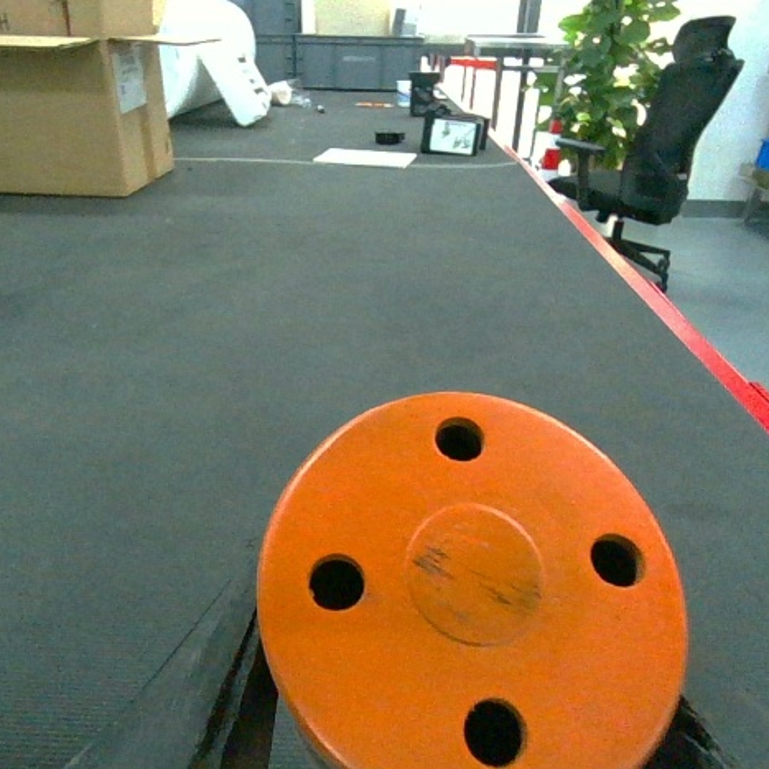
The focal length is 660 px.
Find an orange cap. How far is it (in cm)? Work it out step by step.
Pixel: (473, 587)
Endpoints: (259, 591), (680, 591)
Size in pixels = 680 − 259 = 421 px
Actual size ≈ 4.4 cm
Depth = focal length × actual size ÷ size in pixels = 660 × 4.4 ÷ 421 = 6.9 cm
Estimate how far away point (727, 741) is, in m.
0.063
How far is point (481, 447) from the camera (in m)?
0.074
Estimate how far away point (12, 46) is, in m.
0.932
